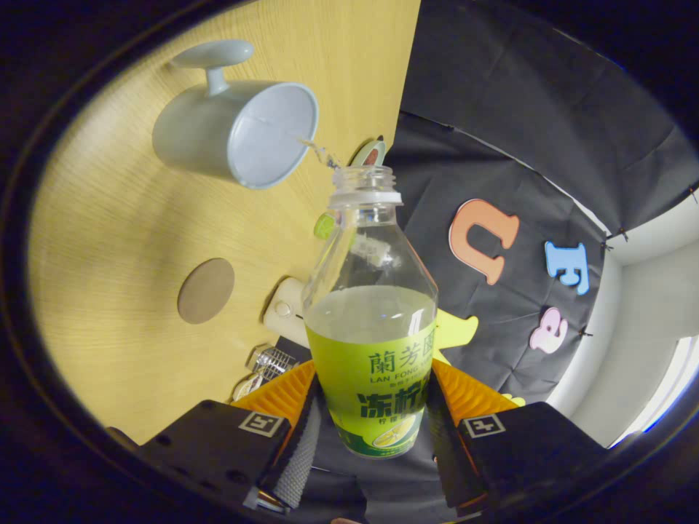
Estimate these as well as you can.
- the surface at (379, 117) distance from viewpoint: 55.0cm.
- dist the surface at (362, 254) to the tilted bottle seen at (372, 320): 3.0cm.
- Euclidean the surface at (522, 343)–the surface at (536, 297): 23.2cm.
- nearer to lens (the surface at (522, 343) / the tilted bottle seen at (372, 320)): The tilted bottle seen at (372, 320).
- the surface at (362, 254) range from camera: 9.4cm.
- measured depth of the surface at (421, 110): 72.9cm.
